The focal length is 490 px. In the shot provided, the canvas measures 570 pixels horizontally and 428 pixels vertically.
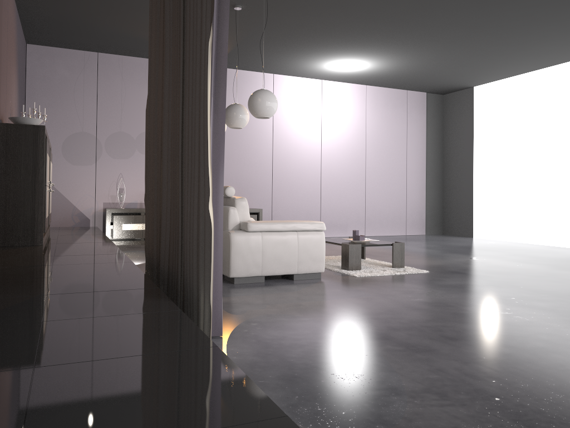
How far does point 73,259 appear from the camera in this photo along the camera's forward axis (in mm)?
3451

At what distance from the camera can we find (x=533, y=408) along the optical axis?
5.86 feet

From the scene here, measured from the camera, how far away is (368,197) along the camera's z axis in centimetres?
980

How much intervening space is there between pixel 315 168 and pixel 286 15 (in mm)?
3696

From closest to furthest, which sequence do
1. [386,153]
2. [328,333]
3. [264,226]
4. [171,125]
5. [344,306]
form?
[328,333] < [171,125] < [344,306] < [264,226] < [386,153]

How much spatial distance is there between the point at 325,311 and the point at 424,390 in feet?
4.46

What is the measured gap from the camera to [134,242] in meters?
7.57

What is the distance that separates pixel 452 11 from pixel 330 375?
5.12 metres

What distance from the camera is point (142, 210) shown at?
7.62m

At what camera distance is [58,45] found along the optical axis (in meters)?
7.45

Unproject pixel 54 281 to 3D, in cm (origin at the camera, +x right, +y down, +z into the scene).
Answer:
(-121, 48, 258)

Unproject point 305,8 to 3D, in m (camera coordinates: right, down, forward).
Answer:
(0.25, -2.15, 5.86)

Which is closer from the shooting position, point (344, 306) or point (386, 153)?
point (344, 306)

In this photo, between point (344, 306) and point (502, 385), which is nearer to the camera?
point (502, 385)

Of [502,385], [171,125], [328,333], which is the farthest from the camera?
[171,125]

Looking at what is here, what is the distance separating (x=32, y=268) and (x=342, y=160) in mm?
7118

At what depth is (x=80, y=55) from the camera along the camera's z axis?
7664 millimetres

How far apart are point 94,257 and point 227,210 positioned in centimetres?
124

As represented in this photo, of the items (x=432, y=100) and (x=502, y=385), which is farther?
(x=432, y=100)

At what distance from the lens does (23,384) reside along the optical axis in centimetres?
118

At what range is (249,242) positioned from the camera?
14.0 feet

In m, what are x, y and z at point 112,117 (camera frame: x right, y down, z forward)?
(-2.75, -1.14, 7.85)

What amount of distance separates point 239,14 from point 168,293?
4.17 m
